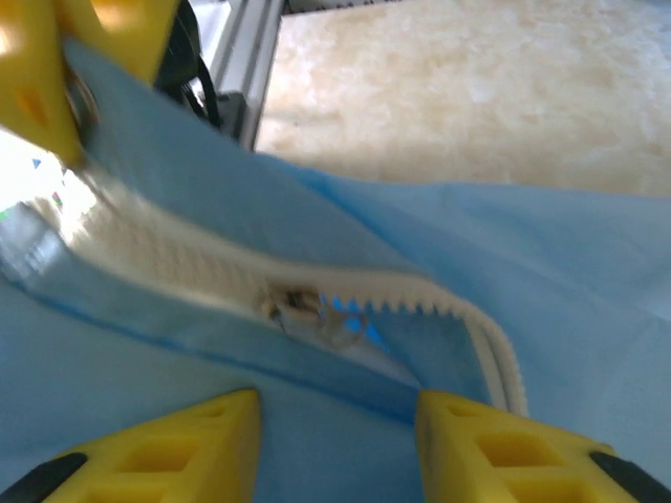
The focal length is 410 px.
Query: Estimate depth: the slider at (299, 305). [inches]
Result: 3.3 in from the camera.
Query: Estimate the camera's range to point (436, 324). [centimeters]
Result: 9.6 cm from the camera.
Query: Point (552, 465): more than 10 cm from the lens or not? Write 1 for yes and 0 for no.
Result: 0
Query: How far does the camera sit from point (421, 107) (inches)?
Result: It's about 12.5 in away.
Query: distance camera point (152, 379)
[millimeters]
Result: Maybe 83 mm.
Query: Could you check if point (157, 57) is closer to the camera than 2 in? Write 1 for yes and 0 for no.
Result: 0
